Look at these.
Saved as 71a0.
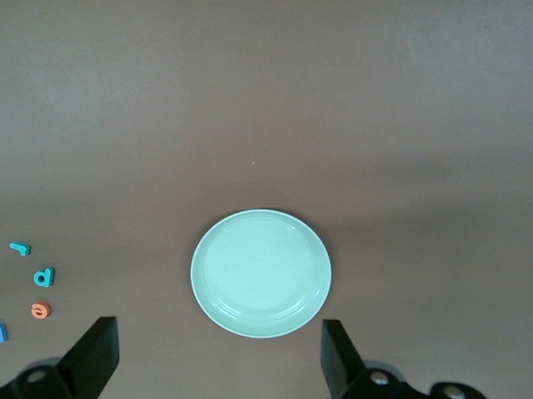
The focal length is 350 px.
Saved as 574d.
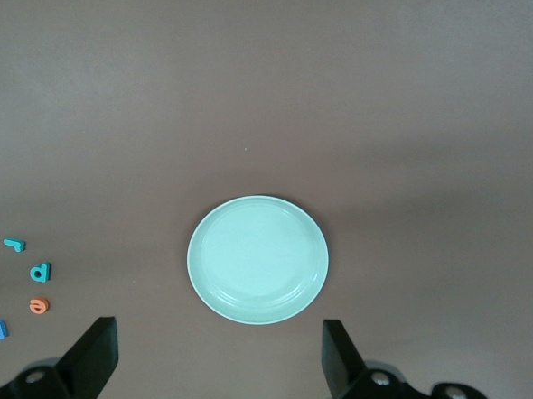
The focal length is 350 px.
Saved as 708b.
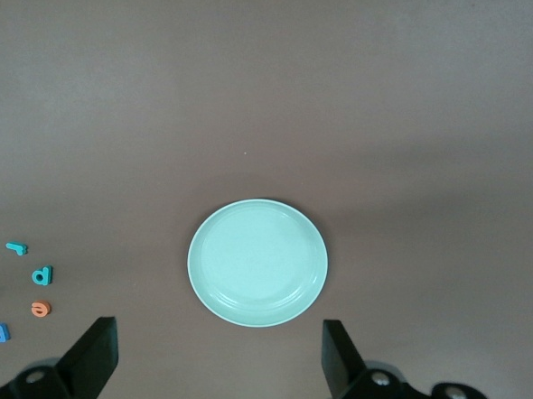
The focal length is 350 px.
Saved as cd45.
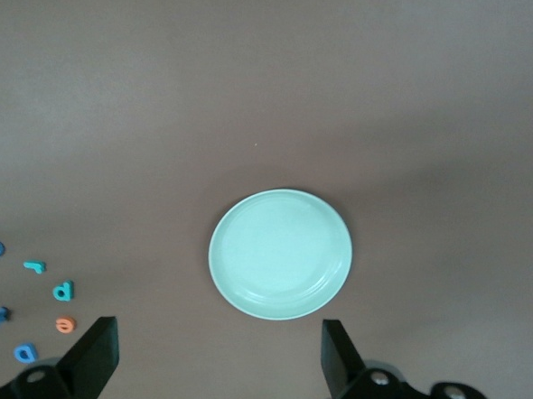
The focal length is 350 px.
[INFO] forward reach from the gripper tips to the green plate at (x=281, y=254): 33.5 cm
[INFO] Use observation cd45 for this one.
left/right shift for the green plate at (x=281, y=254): Right by 6.5 cm
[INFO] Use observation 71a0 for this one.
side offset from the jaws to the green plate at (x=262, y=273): Right by 3.8 cm
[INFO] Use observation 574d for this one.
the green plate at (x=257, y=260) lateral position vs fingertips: Right by 3.0 cm
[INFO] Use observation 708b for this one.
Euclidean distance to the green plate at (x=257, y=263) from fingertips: 35.3 cm
